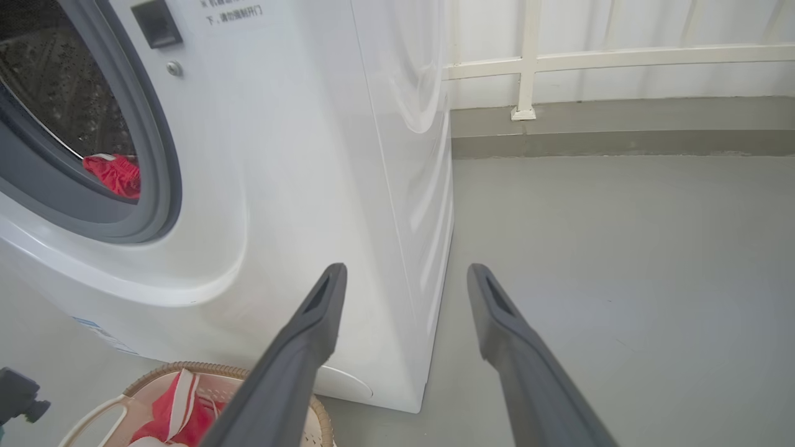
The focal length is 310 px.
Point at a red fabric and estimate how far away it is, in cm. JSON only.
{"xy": [117, 172], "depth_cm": 33.2}
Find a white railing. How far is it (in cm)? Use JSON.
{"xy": [674, 56], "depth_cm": 71.7}
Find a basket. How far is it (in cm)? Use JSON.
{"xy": [222, 377], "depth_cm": 34.7}
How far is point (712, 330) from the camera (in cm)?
40.8
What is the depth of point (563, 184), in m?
0.73
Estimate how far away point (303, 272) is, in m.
0.23
